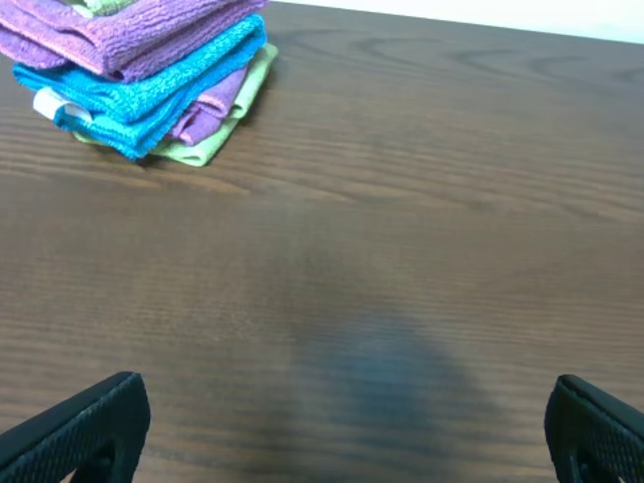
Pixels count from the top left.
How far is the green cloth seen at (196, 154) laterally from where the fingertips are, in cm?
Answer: left: 10.6
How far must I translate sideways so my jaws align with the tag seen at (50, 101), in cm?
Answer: left: 17.1
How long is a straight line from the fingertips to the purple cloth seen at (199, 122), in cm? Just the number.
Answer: 26.9
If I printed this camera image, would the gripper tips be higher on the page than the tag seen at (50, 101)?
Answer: no
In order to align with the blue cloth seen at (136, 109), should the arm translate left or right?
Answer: left
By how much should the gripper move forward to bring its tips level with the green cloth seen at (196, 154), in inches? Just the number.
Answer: 9.3
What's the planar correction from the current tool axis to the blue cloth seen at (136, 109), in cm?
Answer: left: 12.8, up: 2.8
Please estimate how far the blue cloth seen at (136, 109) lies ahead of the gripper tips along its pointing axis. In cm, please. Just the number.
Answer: 20.6
